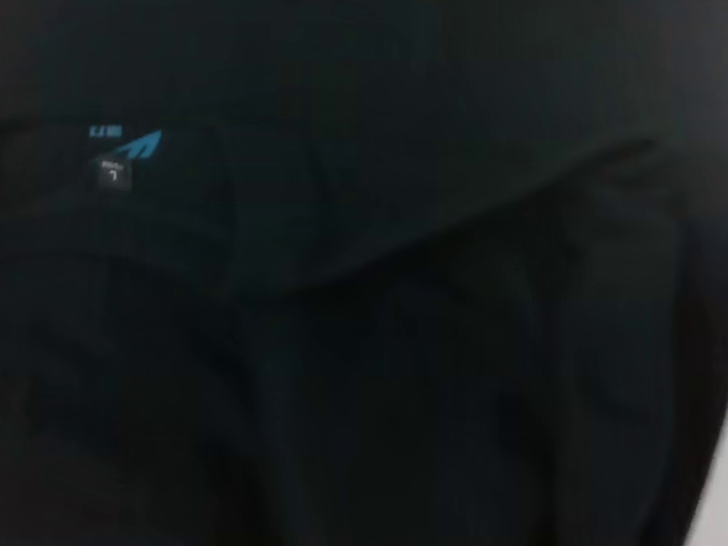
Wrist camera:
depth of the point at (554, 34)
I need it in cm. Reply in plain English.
The distance between the lens and the point at (554, 34) is 28.2 centimeters.
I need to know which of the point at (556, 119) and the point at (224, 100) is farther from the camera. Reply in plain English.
Comparing the point at (224, 100) and the point at (556, 119), the more distant object is the point at (224, 100).
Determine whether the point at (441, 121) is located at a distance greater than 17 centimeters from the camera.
Yep
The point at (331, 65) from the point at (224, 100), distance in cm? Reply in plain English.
distance from the point at (331, 65) to the point at (224, 100) is roughly 4.8 centimeters
